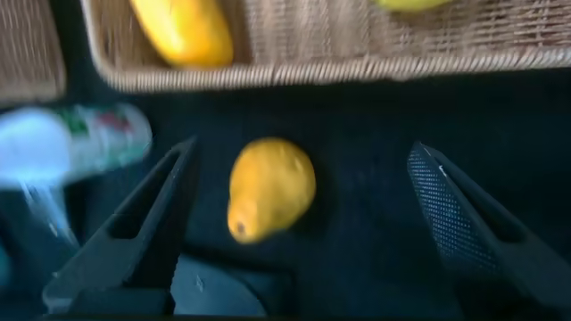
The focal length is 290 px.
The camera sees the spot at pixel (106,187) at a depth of 31.6 cm.
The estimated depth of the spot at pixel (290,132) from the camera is 24.9 cm.
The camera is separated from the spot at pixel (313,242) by 26.8 cm.
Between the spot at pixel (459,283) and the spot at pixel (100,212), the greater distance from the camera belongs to the spot at pixel (100,212).
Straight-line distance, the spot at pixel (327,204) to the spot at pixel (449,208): 16.4 cm.
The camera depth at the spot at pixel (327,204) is 25.6 cm.
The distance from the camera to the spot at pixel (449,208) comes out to 9.4 cm.
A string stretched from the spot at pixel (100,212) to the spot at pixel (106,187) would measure 3.4 cm.
